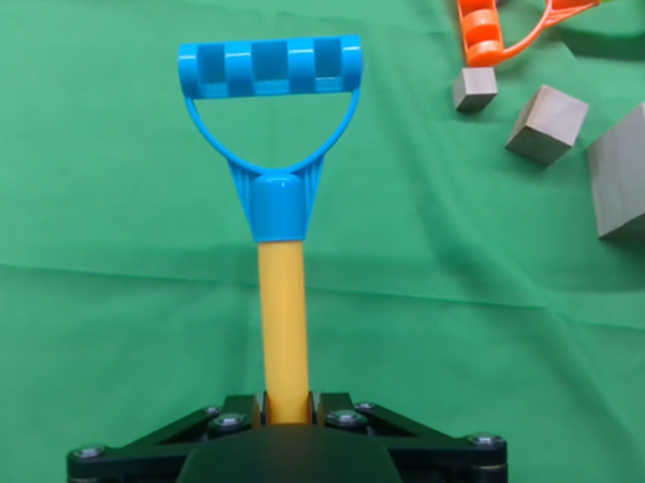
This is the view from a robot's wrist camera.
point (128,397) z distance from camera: 31.5 centimetres
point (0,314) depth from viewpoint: 32.0 centimetres
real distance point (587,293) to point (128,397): 26.7 centimetres
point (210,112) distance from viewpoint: 37.0 centimetres
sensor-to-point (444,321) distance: 35.0 centimetres
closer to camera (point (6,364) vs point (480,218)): point (6,364)
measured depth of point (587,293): 36.6 centimetres
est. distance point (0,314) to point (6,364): 2.7 centimetres
